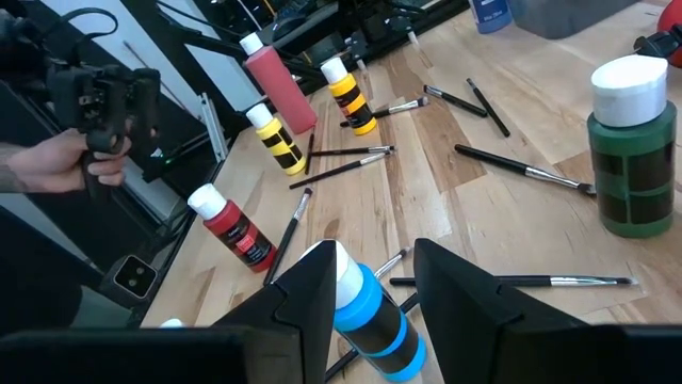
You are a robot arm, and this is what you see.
(1) If the rule is 'grab the yellow bottle located at (344,89) unless it is farther from the camera than the green bottle located at (631,122)', should the yellow bottle located at (344,89) be grabbed? Return JSON.
Solution: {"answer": "no"}
(2) In a re-render with exponential distance fog, which would show stronger contrast, the yellow bottle located at (344,89) or the green bottle located at (631,122)? Return JSON.
Solution: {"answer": "the green bottle"}
(3) A horizontal scan of the image sees the yellow bottle located at (344,89) before the green bottle located at (631,122). At which edge, right or left, does the scan finish? Return JSON.
Solution: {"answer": "right"}
